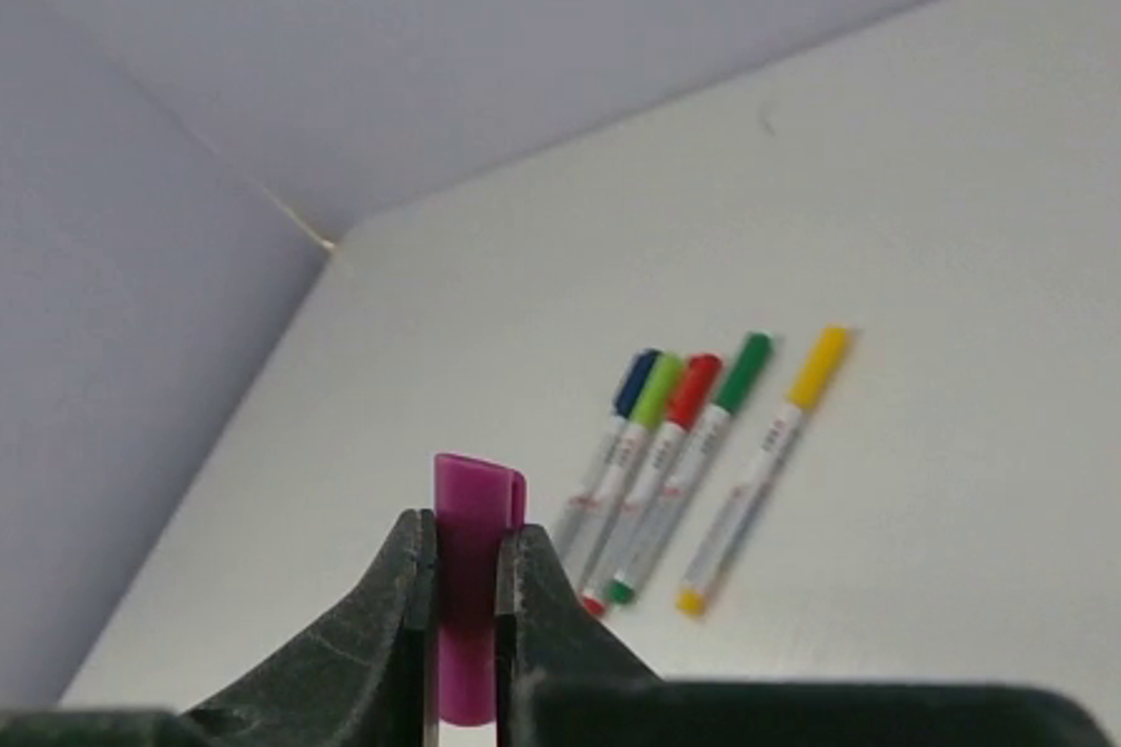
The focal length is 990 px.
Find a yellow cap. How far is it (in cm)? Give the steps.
Pixel: (831, 347)
Endpoints: (797, 407), (843, 326)
Size in the image = sqrt((843 - 797)**2 + (407 - 326)**2) = 93 px
Physical size ~ 4.2 cm
Distance from the camera = focal length * physical size / size in the image = 990 * 4.2 / 93 = 44.7 cm
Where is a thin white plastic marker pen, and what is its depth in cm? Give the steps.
Pixel: (736, 517)
Endpoints: (685, 609), (842, 330)
Size in the image = sqrt((842 - 685)**2 + (609 - 330)**2) = 320 px
Physical size ~ 13.9 cm
Distance from the camera = focal length * physical size / size in the image = 990 * 13.9 / 320 = 43.0 cm
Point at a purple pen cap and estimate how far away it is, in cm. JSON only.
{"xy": [480, 502], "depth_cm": 14.2}
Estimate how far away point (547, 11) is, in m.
0.641
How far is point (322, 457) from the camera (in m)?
0.696
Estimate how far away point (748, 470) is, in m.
0.418
